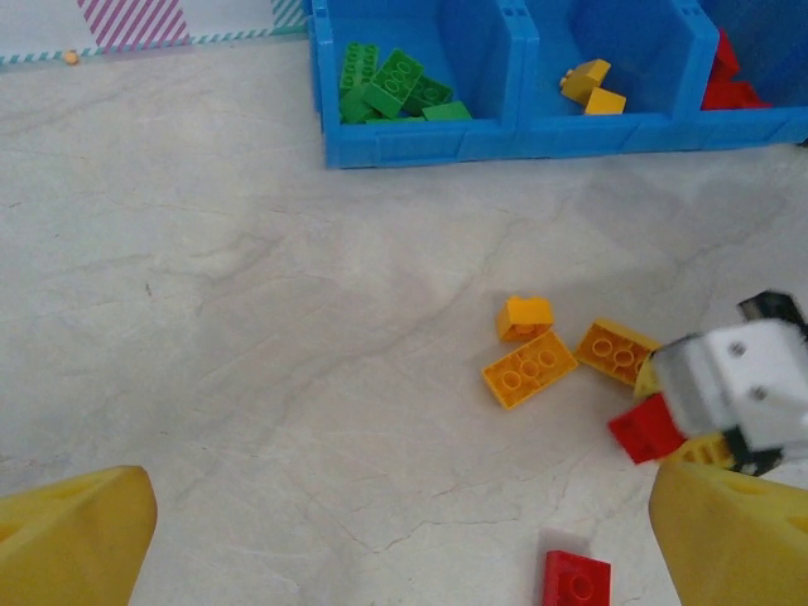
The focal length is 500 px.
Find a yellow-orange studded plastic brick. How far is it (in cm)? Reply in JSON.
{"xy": [543, 360], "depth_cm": 34.5}
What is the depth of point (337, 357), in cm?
35.3
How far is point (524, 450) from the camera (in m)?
0.335
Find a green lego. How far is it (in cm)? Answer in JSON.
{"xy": [394, 81], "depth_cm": 41.6}
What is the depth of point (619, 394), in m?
0.360
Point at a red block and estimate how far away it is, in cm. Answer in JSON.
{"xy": [576, 580], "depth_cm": 28.2}
